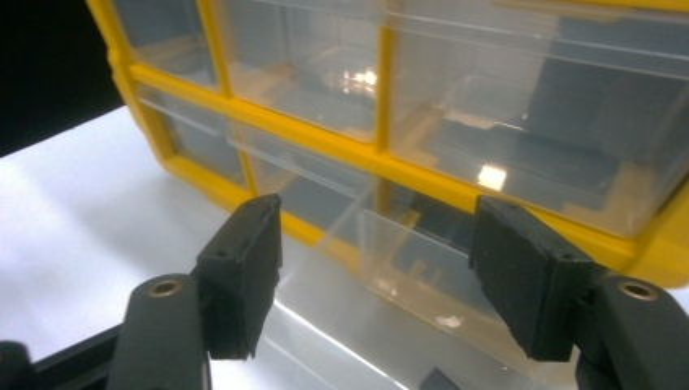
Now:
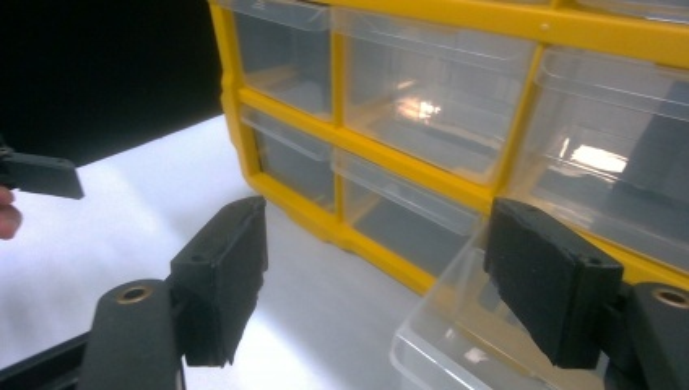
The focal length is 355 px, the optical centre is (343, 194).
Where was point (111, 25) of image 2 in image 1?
out of view
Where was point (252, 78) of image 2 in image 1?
[144, 53]
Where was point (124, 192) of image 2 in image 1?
[27, 191]
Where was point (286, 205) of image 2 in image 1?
[205, 187]
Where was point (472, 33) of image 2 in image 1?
out of view
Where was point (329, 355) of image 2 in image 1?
hidden
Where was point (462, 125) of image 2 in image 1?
[339, 82]
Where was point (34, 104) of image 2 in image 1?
out of view
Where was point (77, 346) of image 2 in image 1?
on the gripper
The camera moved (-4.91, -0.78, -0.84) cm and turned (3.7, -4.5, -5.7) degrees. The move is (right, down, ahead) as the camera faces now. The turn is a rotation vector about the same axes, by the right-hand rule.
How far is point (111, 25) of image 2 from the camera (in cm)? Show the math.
In image 1: out of view, so can't triangulate
Depth by eye ≈ 40.9 cm
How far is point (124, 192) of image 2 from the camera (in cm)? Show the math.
In image 1: (27, 191)
Lens distortion: small
Corrected for the turn = (27, 191) rotated by (-3.7, 4.5, 5.7) degrees = (75, 185)
Parallax in x = 75 − 124 = -49 px
Pixels from centre = 75 − 343 = -268 px
Depth = (focal length × move right − pixels from centre × move ahead) ÷ parallax = (355 × (-4.91) − (-268) × (-0.84)) ÷ (-49) = (-1743.05 − 225.12) ÷ (-49) = -1968.17 ÷ (-49) = 40.2 cm
